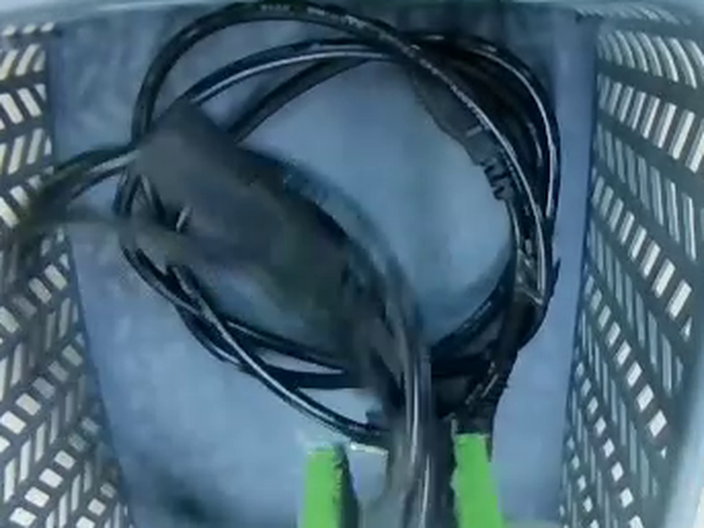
Query: How far is the grey basket located at [661, 216] from me, looking through this camera, in inches? A rough figure will do. Leave out the unit.
Result: 7
Query: How far is the spot at [540, 296] from me, looking through this camera, in inches? A rough figure will do. Leave out the unit.
Result: 10
Query: How far is the spot at [54, 350] from me, looking through this camera, in inches? A rough figure will do. Leave out the unit.
Result: 11
